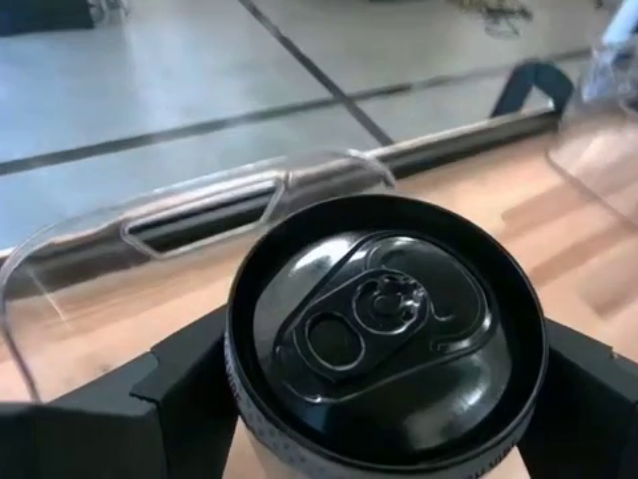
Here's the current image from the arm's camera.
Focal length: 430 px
**Question:** Hey, which is nearer the camera, the spot at pixel (85, 353) or the black-topped soda can located at (380, 319)?
1: the spot at pixel (85, 353)
2: the black-topped soda can located at (380, 319)
**Answer:** 2: the black-topped soda can located at (380, 319)

